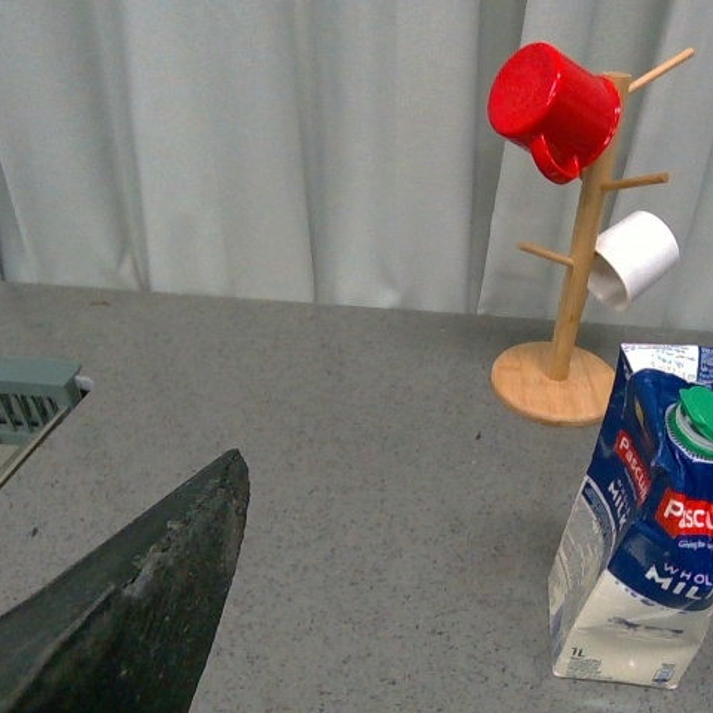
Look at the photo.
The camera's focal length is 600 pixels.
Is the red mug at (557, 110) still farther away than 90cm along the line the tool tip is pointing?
No.
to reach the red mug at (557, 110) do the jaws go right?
Yes.
